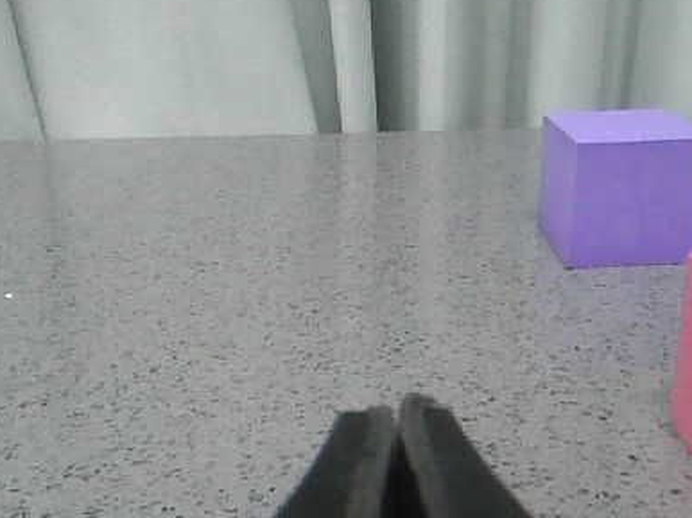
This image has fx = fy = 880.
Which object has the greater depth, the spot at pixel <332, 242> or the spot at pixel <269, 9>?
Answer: The spot at pixel <269, 9>, by depth.
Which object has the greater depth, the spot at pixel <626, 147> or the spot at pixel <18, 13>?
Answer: The spot at pixel <18, 13>, by depth.
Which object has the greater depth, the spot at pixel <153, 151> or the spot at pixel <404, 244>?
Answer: The spot at pixel <153, 151>, by depth.
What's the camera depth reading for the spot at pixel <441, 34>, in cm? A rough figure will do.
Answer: Somewhere near 62 cm.
